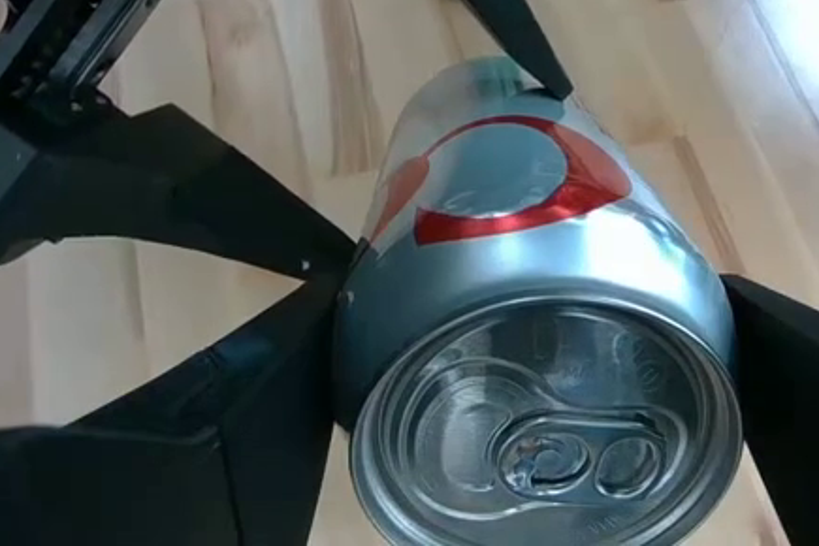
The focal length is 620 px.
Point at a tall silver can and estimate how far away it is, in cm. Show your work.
Position in the image: (537, 396)
Opposite edges: (341, 302), (725, 302)
Size in the image = 725 − 341 = 384 px
Actual size ≈ 5.6 cm
Distance from the camera = focal length × actual size ÷ size in the image = 620 × 5.6 ÷ 384 = 9.0 cm
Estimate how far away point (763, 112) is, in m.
0.38
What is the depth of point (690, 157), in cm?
36.2
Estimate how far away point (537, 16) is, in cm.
38.5
